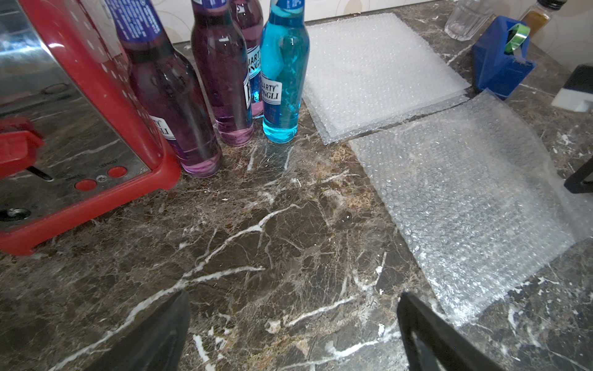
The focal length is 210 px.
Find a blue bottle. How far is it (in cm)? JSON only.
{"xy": [285, 36], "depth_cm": 19.8}
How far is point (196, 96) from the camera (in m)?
0.19
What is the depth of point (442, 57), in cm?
46.2
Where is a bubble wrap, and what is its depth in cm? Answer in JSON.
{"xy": [486, 215], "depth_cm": 30.3}
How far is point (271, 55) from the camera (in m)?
0.21
